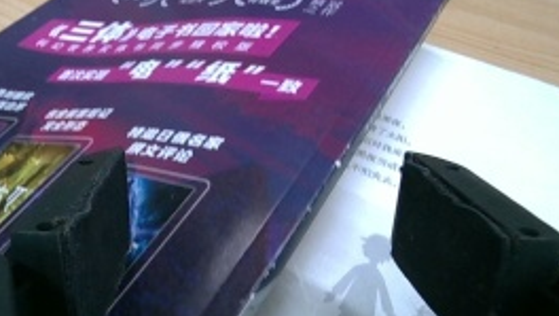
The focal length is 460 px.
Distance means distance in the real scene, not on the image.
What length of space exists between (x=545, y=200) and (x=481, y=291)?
0.092m

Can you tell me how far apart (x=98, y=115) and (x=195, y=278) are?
0.095m

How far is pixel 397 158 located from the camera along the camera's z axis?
0.154 meters

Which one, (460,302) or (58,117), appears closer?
(460,302)

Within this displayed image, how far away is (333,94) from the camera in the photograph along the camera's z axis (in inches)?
5.71

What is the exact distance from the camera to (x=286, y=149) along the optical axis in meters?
0.121

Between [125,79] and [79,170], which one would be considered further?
[125,79]

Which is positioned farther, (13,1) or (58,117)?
(13,1)

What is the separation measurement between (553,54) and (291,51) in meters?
0.173

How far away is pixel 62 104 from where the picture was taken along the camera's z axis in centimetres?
16.8

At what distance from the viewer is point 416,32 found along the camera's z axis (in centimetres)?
17.2

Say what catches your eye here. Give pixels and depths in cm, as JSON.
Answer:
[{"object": "white printed page", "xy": [517, 158], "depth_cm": 16.2}, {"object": "purple magazine", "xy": [200, 51], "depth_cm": 18.1}]

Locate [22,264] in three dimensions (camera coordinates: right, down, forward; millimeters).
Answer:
(-39, 16, 64)

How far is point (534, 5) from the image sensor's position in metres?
0.298

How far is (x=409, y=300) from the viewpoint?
0.125 metres

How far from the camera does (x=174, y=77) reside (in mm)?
170

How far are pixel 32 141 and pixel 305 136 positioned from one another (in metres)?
0.100

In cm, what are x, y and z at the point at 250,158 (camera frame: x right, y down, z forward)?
(-0.8, 0.0, 12.0)
